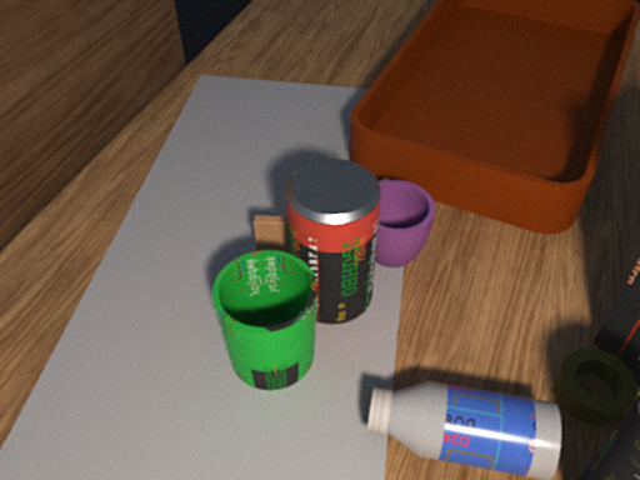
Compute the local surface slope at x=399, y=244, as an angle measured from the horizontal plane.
Around 87 degrees.
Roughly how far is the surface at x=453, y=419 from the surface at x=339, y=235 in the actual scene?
Around 5.4 inches.
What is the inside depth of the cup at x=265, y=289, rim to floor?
Around 3.0 inches.
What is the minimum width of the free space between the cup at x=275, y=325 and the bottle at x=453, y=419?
Around 2.1 inches.
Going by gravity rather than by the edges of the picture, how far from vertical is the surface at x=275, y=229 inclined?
Around 2 degrees.
